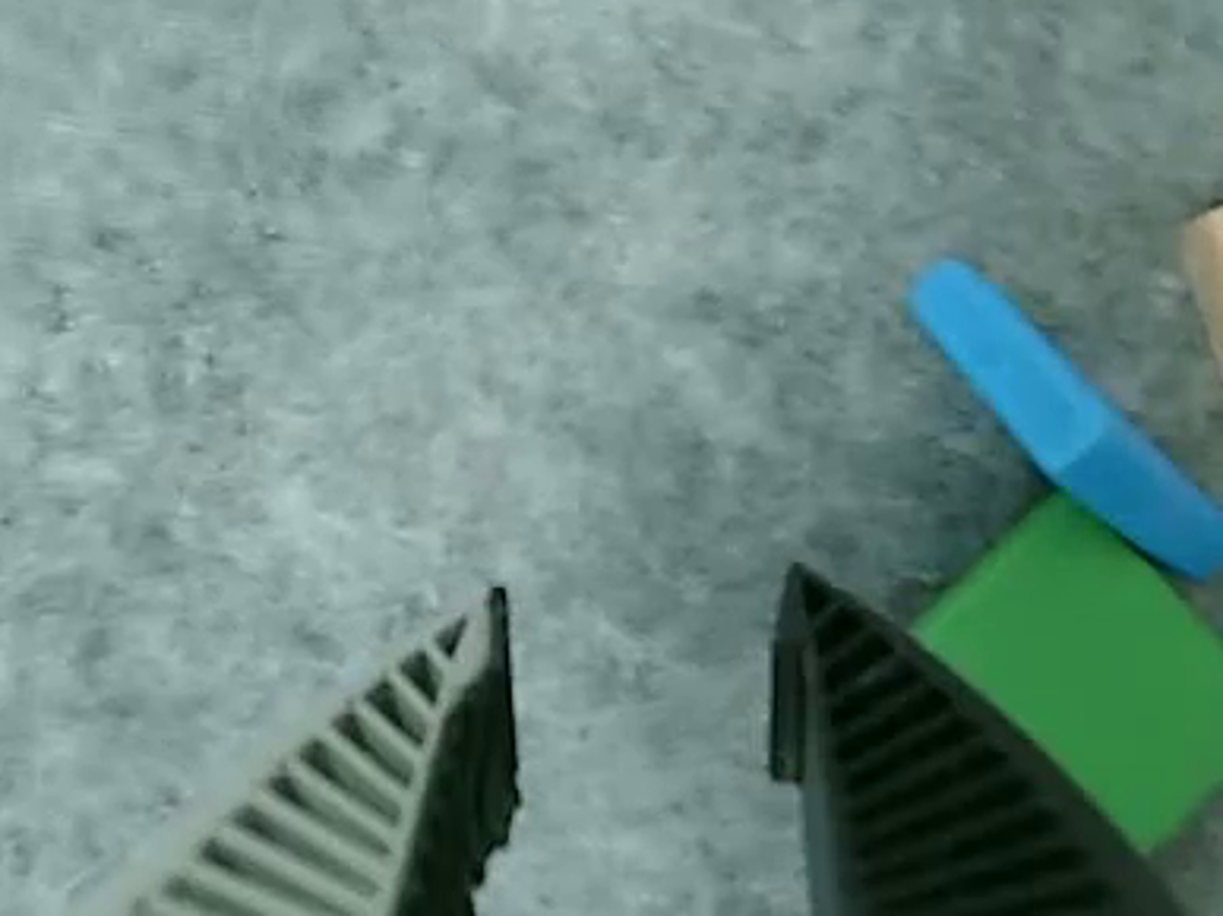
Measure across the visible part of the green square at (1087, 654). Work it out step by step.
Physical span ~ 3.5 cm
Endpoints: (990, 557), (1218, 785)
Span in pixels = sqrt((1218 - 990)**2 + (785 - 557)**2) = 322 px
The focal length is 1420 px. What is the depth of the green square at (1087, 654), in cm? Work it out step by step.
Depth = focal length * physical span / span in pixels = 1420 * 3.5 / 322 = 15.4 cm
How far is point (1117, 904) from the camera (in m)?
0.088
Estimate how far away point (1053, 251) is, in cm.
17.6
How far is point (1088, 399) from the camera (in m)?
0.147
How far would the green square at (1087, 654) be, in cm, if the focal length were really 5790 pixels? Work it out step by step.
Depth = focal length * physical span / span in pixels = 5790 * 3.5 / 322 = 62.9 cm
